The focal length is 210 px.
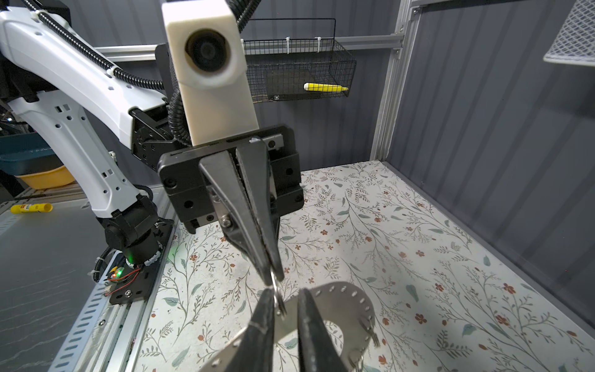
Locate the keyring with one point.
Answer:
(345, 304)

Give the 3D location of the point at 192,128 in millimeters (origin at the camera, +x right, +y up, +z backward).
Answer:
(-67, 35, -150)

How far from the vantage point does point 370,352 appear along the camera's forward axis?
32.3 cm

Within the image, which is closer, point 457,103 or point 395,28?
point 457,103

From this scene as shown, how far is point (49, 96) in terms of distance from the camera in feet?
0.99

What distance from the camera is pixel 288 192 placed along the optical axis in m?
0.18

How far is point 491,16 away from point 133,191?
0.80 metres

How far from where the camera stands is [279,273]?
0.10 metres

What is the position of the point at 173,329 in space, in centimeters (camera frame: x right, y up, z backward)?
(-19.4, -24.0, -35.9)

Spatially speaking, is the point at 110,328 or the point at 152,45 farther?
the point at 152,45

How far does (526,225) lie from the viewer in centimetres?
42.5

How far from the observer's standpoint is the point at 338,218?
22.13 inches

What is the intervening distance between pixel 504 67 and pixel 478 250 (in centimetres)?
36.5

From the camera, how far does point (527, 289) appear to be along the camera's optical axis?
39.0 centimetres

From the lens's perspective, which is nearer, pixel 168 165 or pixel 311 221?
pixel 168 165

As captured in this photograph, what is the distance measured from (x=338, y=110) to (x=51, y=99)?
690 mm

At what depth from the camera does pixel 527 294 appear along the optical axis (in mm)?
383

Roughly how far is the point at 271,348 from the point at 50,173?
101.6 cm
